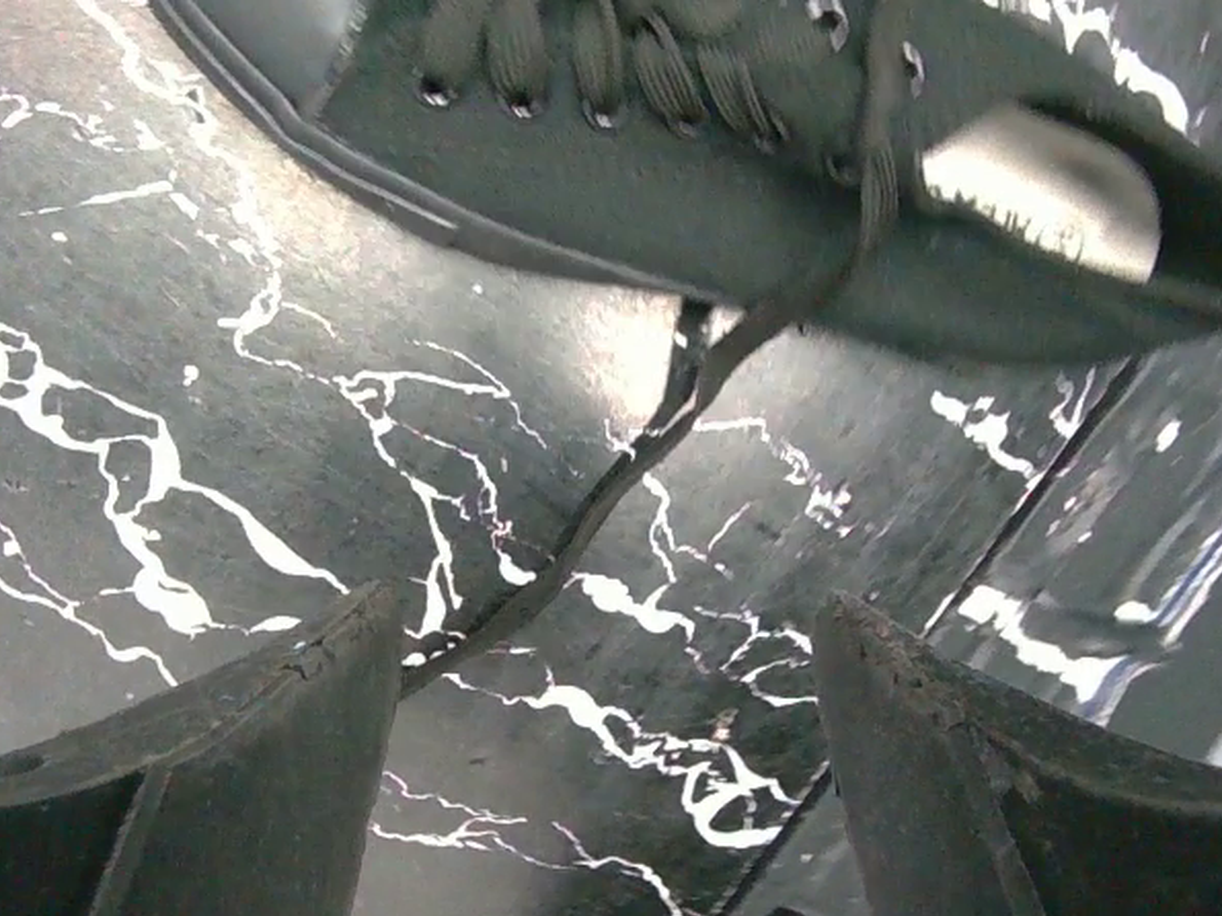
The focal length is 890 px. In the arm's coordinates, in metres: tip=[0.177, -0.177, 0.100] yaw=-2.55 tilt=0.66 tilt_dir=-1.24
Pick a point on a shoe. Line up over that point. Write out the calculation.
Shoe: at (849, 165)
Going straight down, the gripper lands at: (543, 491)
Gap right in the picture: about 0.053 m
Gap up in the picture: about 0.075 m
Picture right, in the arm's axes = (cos(yaw), sin(yaw)) = (cos(-2.55), sin(-2.55)) = (-0.830, -0.558)
Picture up, in the arm's axes = (-sin(yaw), cos(yaw)) = (0.558, -0.830)
Move = gap right * picture right + gap up * picture up = 0.053 * (-0.830, -0.558) + 0.075 * (0.558, -0.830) = (-0.002, -0.092) m
Goal = tip + move = (0.177, -0.177) + (-0.002, -0.092) = (0.175, -0.269) m
Distance to move = sqrt((-0.002)^2 + (-0.092)^2) = 0.092 m
Lined up already (within 0.02 m)? 0.092 >= 0.02, so no
